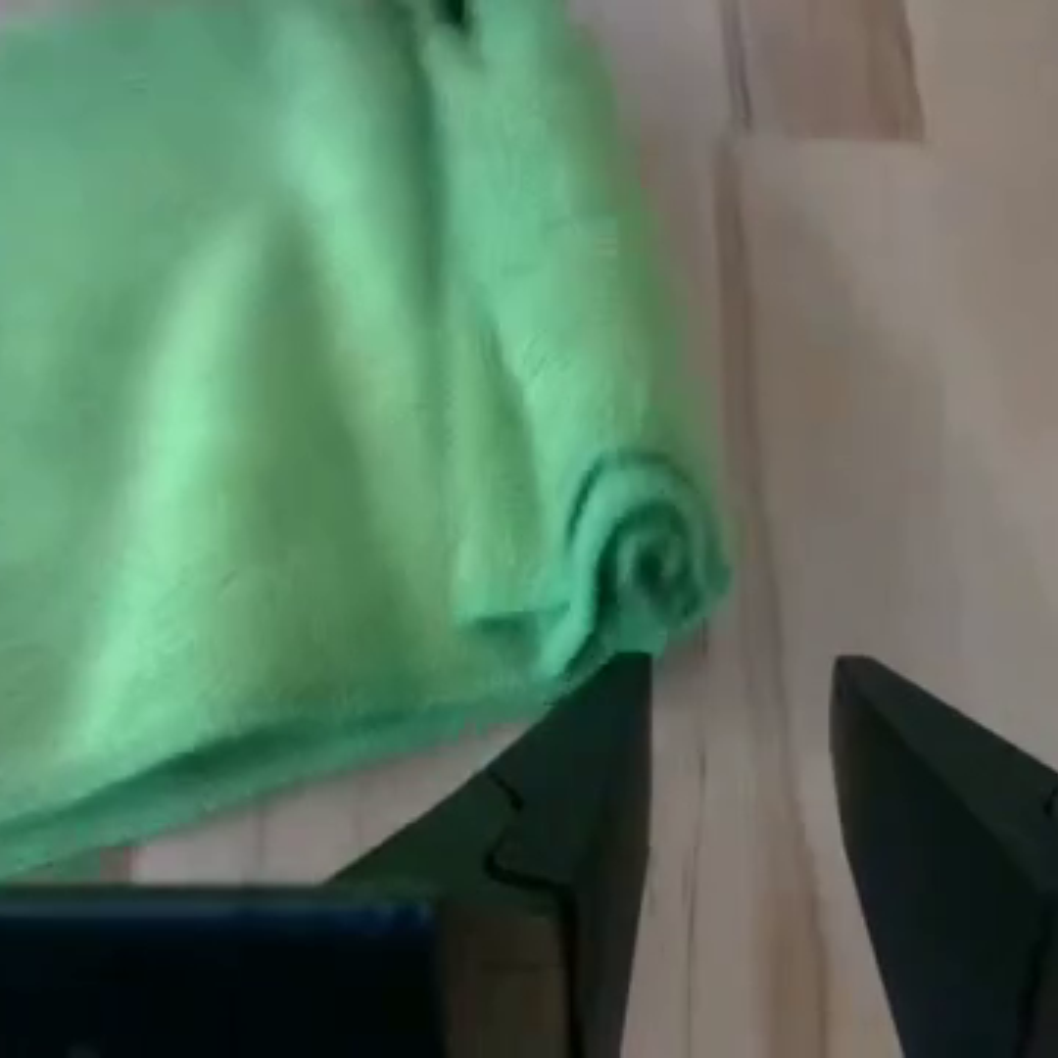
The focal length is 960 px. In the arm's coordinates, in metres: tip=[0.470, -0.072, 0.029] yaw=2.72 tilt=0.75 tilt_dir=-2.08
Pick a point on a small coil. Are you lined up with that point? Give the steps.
Small coil: pixel (650, 559)
Going straight down, the gripper lands at: (734, 741)
Gap right in the image ≈ -0.012 m
Gap up in the image ≈ 0.023 m
Image right, in the arm's axes = (cos(yaw), sin(yaw)) = (cos(2.72), sin(2.72)) = (-0.912, 0.409)
Image up, in the arm's axes = (-sin(yaw), cos(yaw)) = (-0.409, -0.912)
Move = gap right × image right + gap up × image up = -0.012 × (-0.912, 0.409) + 0.023 × (-0.409, -0.912) = (0.002, -0.026) m
Goal = tip + move = (0.470, -0.072) + (0.002, -0.026) = (0.472, -0.098) m
Distance to move = √(0.002² + (-0.026)²) = 0.026 m
Lined up (within 0.02 m)? 0.026 ≥ 0.02, so no
